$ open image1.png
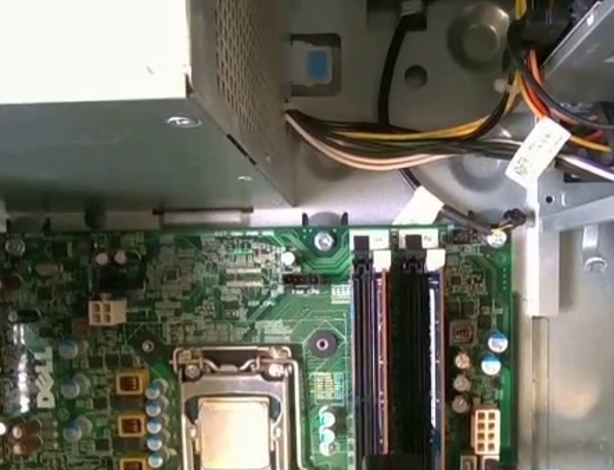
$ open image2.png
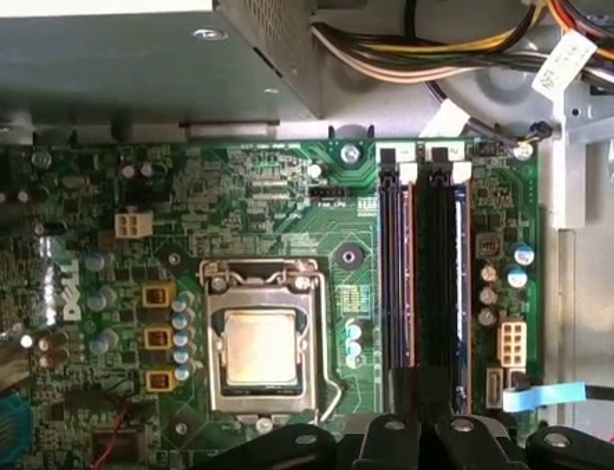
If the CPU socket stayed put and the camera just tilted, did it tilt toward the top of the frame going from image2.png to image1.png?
yes
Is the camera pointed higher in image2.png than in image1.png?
no
